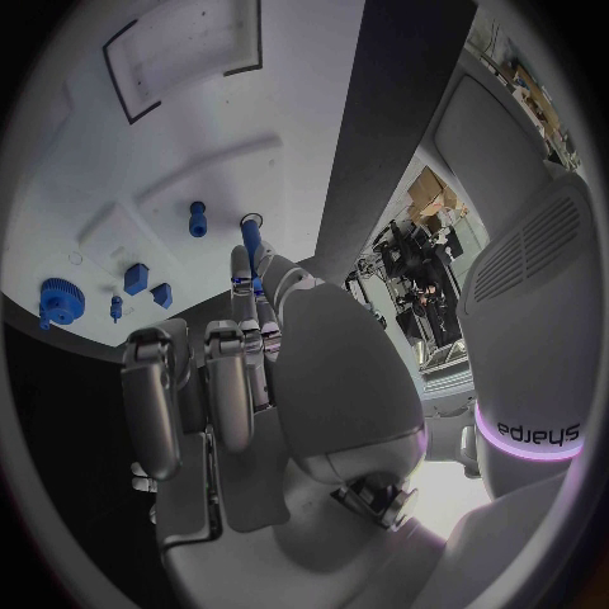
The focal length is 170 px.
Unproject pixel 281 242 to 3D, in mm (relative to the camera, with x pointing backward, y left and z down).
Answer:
(-204, 23, -60)

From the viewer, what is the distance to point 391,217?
2059 mm

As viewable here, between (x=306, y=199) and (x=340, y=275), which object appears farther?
(x=340, y=275)

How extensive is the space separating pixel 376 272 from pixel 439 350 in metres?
1.641

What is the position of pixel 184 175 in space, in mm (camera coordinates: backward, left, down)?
(-87, 78, -69)

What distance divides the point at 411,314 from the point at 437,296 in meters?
0.512

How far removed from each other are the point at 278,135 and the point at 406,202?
245.6 cm

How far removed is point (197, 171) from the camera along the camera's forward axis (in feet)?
0.296

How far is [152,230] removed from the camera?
0.337ft

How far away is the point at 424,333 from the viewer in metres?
2.474

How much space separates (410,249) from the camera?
7.551 feet

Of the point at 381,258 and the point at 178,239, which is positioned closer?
the point at 178,239

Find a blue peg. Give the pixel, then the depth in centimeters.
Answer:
(251, 236), 13.7 centimeters

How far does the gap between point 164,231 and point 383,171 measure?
0.237m

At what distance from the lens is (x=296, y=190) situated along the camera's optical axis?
148 mm

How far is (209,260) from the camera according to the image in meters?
0.168

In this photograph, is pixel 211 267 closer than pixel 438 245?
Yes

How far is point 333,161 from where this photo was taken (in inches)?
5.40
